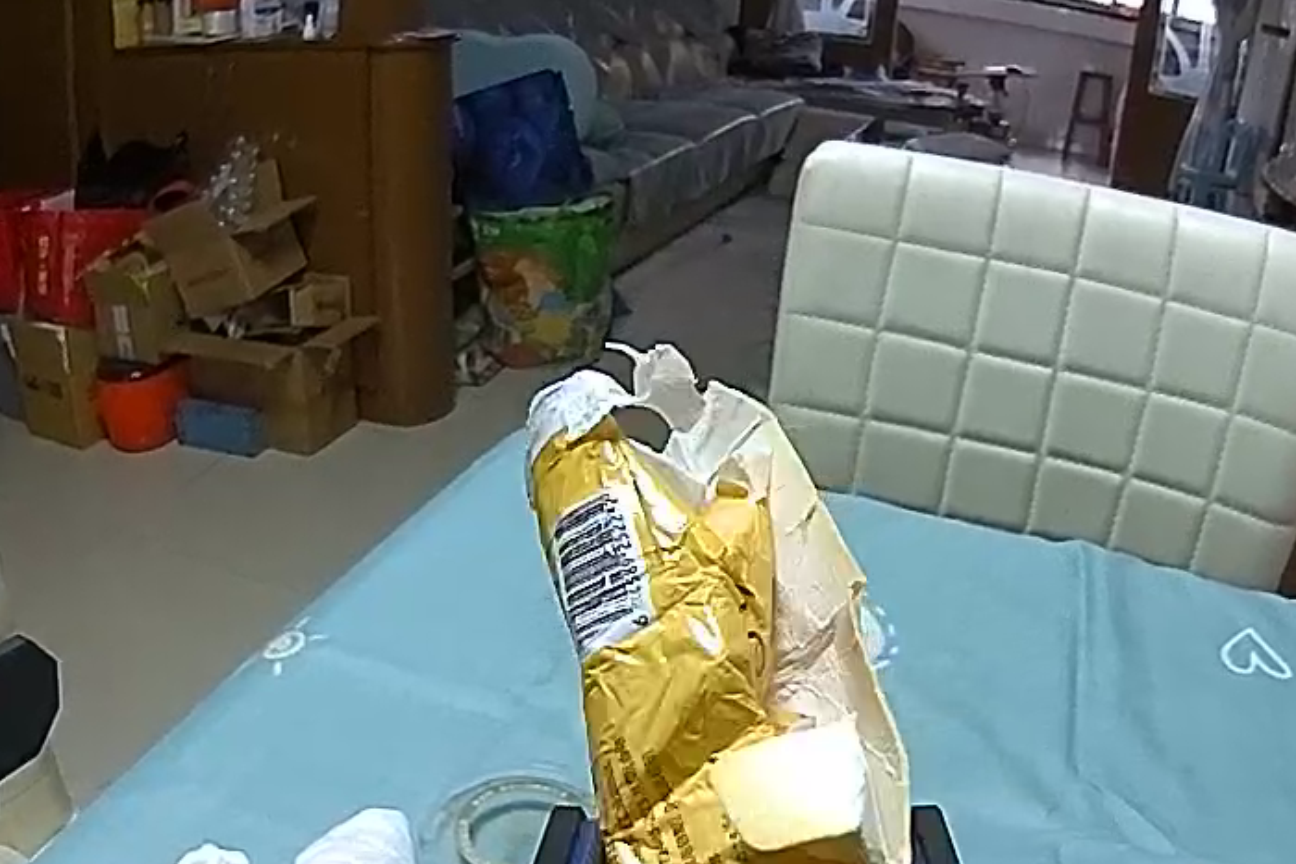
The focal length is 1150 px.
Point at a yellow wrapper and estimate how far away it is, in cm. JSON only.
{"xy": [752, 796], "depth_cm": 11.6}
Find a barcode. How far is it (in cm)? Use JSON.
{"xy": [598, 570], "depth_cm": 13.4}
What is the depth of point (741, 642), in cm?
12.8
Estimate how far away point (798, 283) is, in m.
0.773
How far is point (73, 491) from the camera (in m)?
2.128
